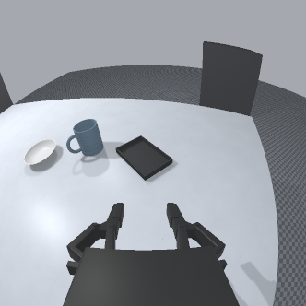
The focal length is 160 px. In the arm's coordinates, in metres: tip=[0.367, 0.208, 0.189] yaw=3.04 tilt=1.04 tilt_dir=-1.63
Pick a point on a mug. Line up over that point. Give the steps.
Mug: pixel (87, 138)
Where the gripper would land, going straight down: (149, 242)
Gap right in the image ~ -0.156 m
Gap up in the image ~ 0.254 m
Image right, in the arm's axes = (cos(yaw), sin(yaw)) = (cos(3.04), sin(3.04)) = (-0.995, 0.101)
Image up, in the arm's axes = (-sin(yaw), cos(yaw)) = (-0.101, -0.995)
Move = gap right * image right + gap up * image up = -0.156 * (-0.995, 0.101) + 0.254 * (-0.101, -0.995) = (0.130, -0.268) m
Goal = tip + move = (0.367, 0.208) + (0.130, -0.268) = (0.497, -0.060) m
Length of the move = sqrt(0.130**2 + (-0.268)**2) = 0.298 m
Lined up already (within 0.02 m)? 0.298 >= 0.02, so no
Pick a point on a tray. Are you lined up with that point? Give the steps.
Tray: pixel (144, 156)
Where the gripper would land, going straight down: (149, 242)
Gap right in the image ~ -0.006 m
Gap up in the image ~ 0.230 m
Image right, in the arm's axes = (cos(yaw), sin(yaw)) = (cos(3.04), sin(3.04)) = (-0.995, 0.101)
Image up, in the arm's axes = (-sin(yaw), cos(yaw)) = (-0.101, -0.995)
Move = gap right * image right + gap up * image up = -0.006 * (-0.995, 0.101) + 0.230 * (-0.101, -0.995) = (-0.017, -0.229) m
Goal = tip + move = (0.367, 0.208) + (-0.017, -0.229) = (0.350, -0.021) m
Length of the move = sqrt((-0.017)**2 + (-0.229)**2) = 0.230 m
Lined up (within 0.02 m)? 0.230 >= 0.02, so no
